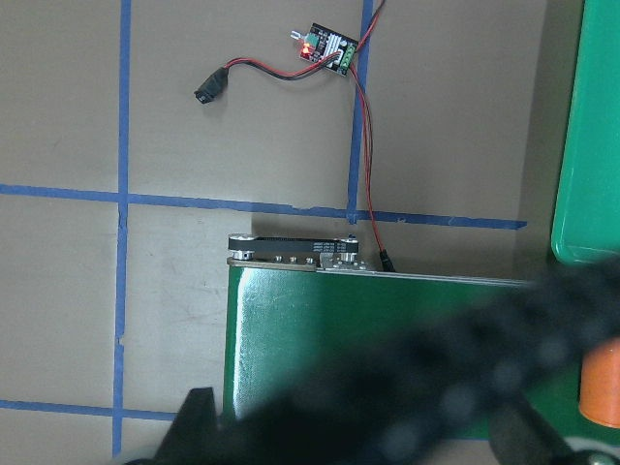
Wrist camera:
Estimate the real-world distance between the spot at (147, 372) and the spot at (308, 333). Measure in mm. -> It comes to 203 mm.
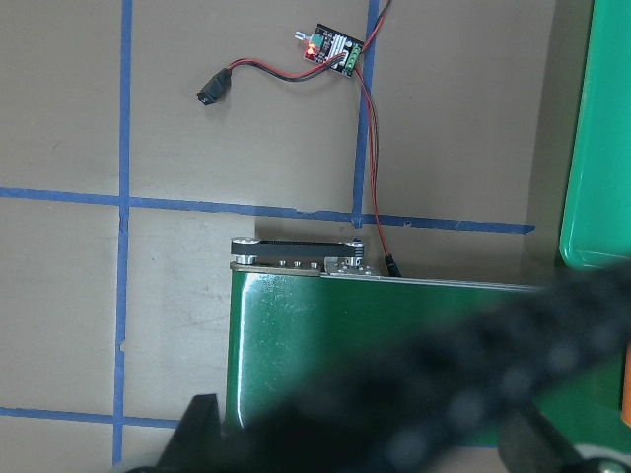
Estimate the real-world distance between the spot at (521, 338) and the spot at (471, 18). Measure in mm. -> It comes to 398 mm.
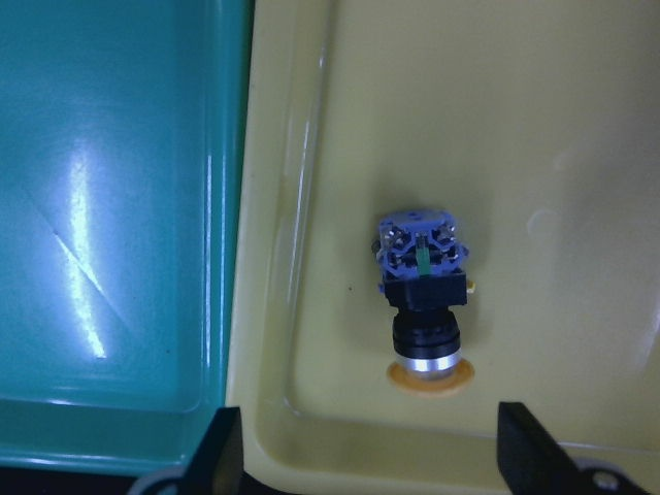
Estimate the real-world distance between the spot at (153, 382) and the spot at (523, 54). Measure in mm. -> It comes to 228 mm.
